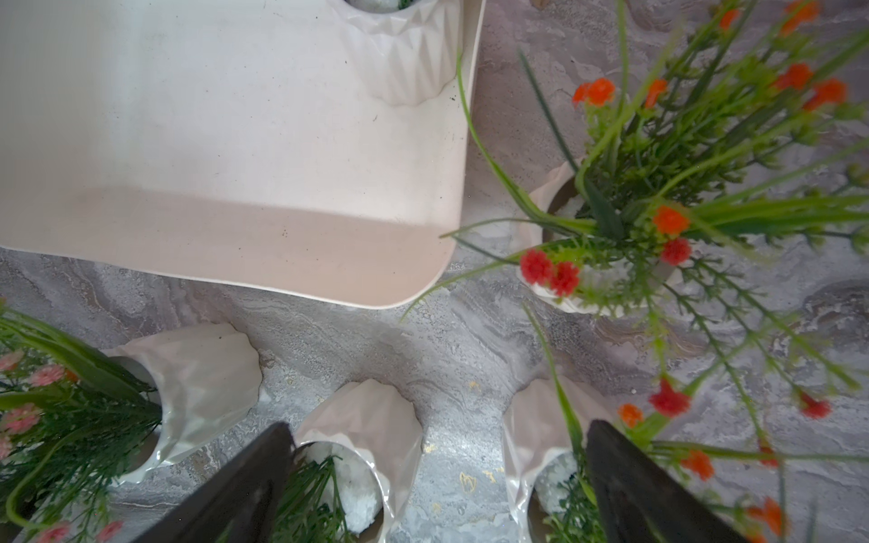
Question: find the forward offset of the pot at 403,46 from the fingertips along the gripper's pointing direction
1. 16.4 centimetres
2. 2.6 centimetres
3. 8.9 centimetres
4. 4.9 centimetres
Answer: 1. 16.4 centimetres

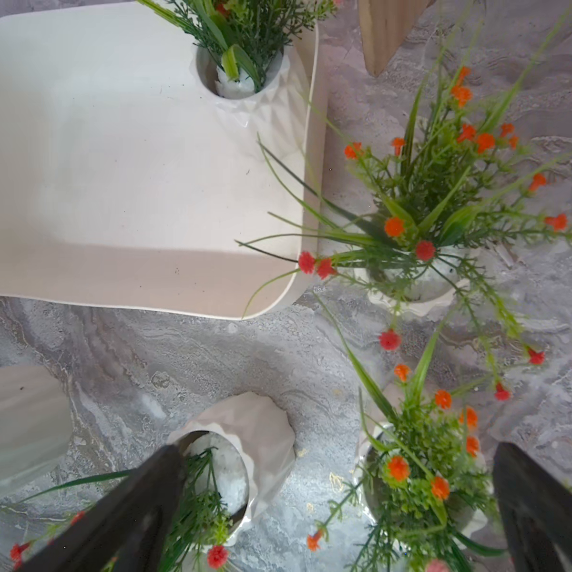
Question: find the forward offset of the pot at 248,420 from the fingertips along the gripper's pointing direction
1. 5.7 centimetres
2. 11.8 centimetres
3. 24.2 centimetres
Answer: 2. 11.8 centimetres

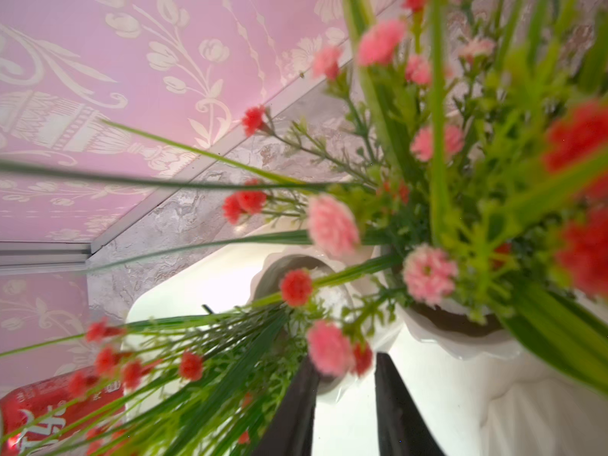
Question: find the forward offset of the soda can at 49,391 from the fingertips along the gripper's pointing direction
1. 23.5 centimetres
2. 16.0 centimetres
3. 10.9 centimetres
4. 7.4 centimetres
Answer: 3. 10.9 centimetres

